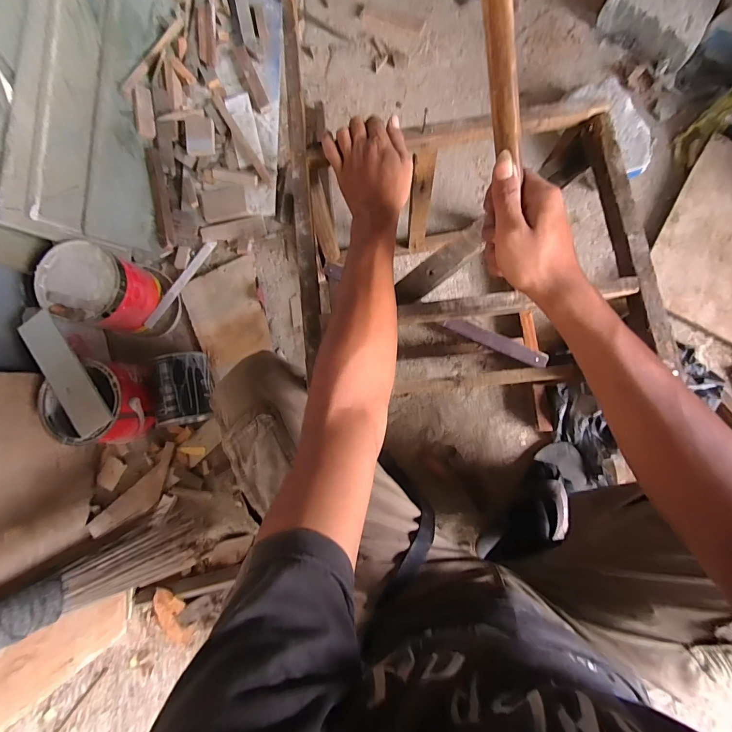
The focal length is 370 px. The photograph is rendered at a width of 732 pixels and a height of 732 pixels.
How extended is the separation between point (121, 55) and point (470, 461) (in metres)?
1.102

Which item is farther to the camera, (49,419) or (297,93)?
(49,419)

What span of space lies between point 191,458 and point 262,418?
0.414m

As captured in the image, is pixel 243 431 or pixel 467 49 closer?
pixel 243 431

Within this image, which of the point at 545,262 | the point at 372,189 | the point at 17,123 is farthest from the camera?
the point at 17,123

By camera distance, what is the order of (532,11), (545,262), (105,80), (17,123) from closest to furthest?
(545,262) → (17,123) → (105,80) → (532,11)

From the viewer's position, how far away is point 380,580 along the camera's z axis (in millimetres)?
437

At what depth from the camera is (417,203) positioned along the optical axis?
0.588 m

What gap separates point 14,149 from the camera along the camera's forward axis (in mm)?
618

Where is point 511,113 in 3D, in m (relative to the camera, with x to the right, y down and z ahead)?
(0.115, -0.201, 0.286)

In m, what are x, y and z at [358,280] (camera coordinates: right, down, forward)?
(-0.009, -0.089, 0.373)

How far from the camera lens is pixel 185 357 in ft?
2.282

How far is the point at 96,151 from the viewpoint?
700 millimetres

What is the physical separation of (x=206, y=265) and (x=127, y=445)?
1.353 ft

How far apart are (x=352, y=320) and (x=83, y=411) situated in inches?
21.87

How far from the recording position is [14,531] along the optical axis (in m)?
0.631

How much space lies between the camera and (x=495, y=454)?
2.422 feet

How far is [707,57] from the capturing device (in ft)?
2.429

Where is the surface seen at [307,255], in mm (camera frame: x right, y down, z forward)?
(-70, -133, 432)

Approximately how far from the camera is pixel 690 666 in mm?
406

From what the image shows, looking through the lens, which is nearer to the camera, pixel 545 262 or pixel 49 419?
pixel 545 262

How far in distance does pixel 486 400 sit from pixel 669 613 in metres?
0.397

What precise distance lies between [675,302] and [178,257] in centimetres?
101.8
